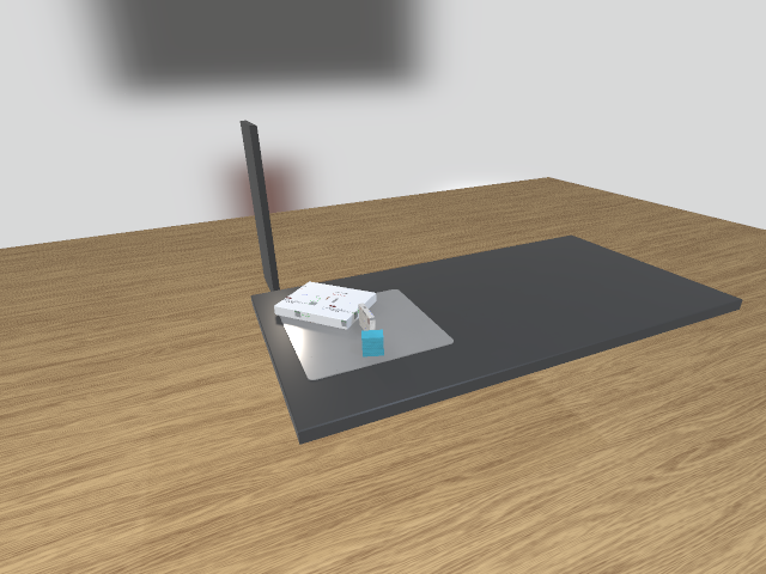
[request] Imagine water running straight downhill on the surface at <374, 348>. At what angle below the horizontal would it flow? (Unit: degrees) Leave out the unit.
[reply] 90
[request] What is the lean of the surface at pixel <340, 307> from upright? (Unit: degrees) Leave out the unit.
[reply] 90
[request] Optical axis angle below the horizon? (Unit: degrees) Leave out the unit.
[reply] 25
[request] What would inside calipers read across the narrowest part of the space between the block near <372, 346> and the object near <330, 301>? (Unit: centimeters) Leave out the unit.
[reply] 8
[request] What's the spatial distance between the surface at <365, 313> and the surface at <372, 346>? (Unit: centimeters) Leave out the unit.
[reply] 9
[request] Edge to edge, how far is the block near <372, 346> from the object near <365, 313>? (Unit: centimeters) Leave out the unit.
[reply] 3
